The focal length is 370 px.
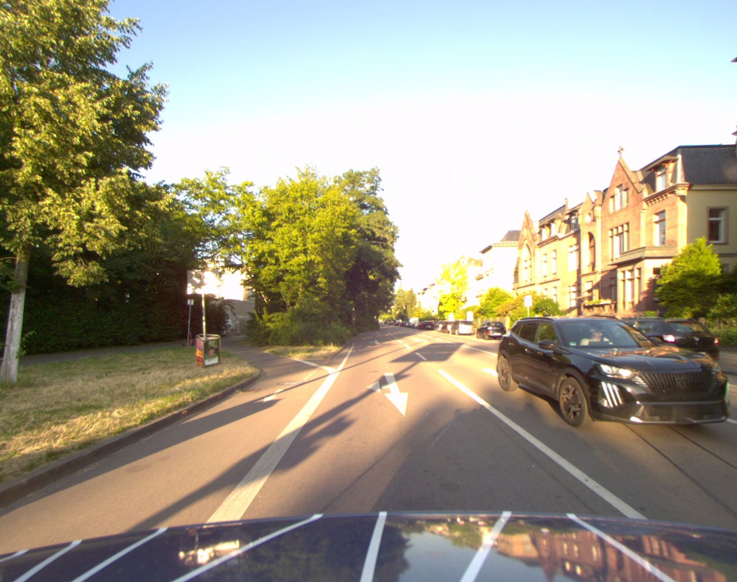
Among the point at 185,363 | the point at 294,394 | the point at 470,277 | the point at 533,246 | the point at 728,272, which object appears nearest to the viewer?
the point at 294,394

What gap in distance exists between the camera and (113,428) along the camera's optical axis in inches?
219

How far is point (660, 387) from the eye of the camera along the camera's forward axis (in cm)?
425

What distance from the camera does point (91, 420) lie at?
19.3ft

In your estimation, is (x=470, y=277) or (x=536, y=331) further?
(x=470, y=277)

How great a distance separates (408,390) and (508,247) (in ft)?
187

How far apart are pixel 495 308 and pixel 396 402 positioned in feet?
132

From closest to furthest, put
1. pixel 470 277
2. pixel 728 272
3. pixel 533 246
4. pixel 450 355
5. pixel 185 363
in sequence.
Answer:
1. pixel 185 363
2. pixel 450 355
3. pixel 728 272
4. pixel 533 246
5. pixel 470 277

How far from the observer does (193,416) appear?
6730 mm

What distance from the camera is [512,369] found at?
22.2ft

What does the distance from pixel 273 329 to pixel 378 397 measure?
53.1 ft

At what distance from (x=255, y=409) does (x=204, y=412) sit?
96 cm

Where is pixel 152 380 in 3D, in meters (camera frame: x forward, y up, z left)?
(10.17, -2.52, 5.94)

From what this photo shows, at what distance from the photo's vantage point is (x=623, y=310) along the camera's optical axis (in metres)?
26.1

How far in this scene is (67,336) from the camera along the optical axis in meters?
19.4

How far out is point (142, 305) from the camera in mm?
25089

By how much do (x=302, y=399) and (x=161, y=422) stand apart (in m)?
2.88

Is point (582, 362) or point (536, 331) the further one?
point (536, 331)

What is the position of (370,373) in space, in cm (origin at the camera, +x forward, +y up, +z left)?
(1150, -268, -9)

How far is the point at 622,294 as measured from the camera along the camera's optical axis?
26.2m

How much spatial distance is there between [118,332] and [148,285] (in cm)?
479

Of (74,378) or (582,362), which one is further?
(74,378)

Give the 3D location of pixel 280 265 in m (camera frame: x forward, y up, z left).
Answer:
(28.63, 1.80, 6.63)
